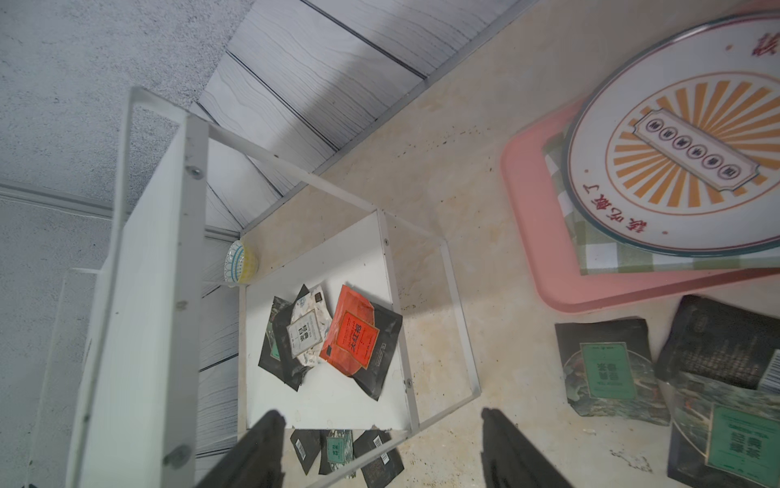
left-right and up-down from the gripper axis to the plate at (675, 148) ... Right: 26.7 cm, up: 6.1 cm.
the checked cloth at (612, 257) horizontal side vs hand ... Right.
axial distance tip to the checked cloth at (612, 257) ... 18.3 cm.
gripper lateral delta to the red tea bag at (352, 333) ... Left: 3.5 cm.
fingertips to the red tea bag at (352, 333) along approach axis ... 15.3 cm.
